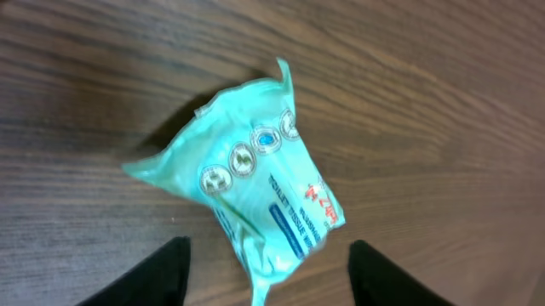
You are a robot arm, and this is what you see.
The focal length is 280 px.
In the left-right direction, the teal packet is displaced from the claw by 0.015 meters to the left.
In the wrist view, the vertical jog that puts the tool tip in line with the teal packet is 0.018 meters up.
The axial distance from the jaws to the teal packet is 0.031 meters.
